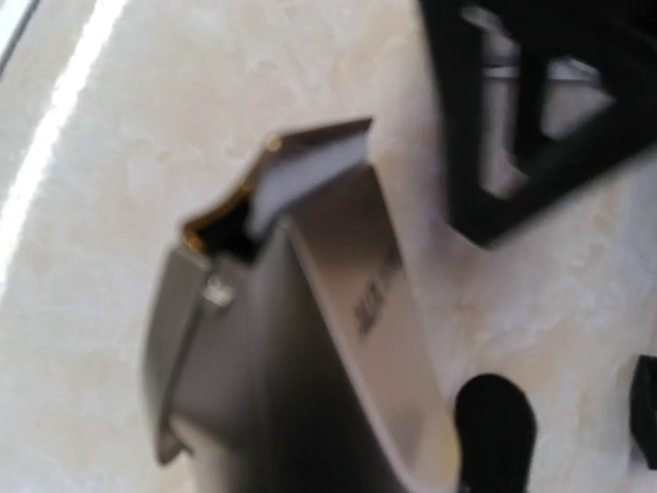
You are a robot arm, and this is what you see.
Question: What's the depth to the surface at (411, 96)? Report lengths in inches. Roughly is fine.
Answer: 7

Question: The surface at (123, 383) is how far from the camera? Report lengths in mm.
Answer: 153

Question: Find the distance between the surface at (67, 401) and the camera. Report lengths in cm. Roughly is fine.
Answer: 15

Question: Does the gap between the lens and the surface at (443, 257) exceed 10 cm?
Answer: yes

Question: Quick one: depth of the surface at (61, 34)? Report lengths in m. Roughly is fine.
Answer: 0.15

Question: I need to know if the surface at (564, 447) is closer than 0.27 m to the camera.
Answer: yes

